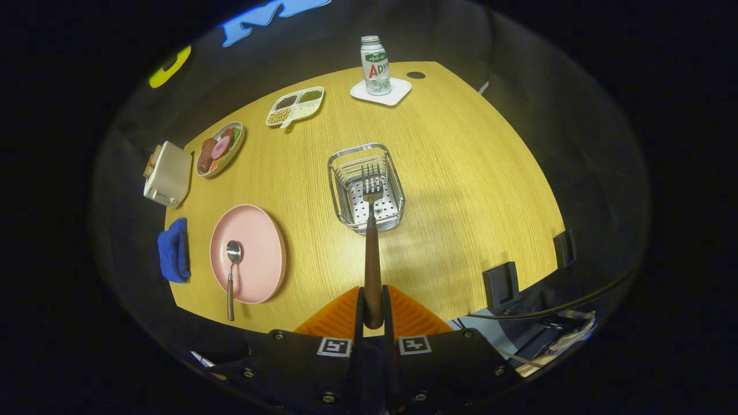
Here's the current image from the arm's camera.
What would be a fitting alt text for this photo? A gripper holds a fork over a wire basket on a wooden table set with dishes, food and a bottle.
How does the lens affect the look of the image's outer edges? Fisheye distortion with dark, black edges
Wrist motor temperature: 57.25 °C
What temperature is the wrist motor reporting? The wrist motor is reporting 57.25 °C.
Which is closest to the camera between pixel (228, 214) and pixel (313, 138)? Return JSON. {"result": "pixel (228, 214)"}
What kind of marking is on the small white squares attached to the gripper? Black-and-white square marker patterns
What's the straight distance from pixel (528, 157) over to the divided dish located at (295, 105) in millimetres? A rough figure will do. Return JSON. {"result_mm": 601}
